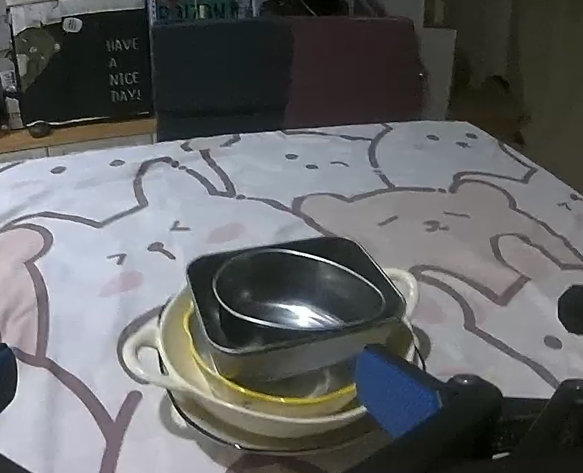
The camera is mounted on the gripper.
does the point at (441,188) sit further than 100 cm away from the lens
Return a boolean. False
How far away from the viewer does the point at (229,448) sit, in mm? 339 mm.
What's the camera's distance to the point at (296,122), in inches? 84.8 in.
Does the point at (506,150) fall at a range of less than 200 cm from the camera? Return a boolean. True
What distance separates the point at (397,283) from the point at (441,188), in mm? 338 mm.
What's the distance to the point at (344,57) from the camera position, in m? 2.127 m.
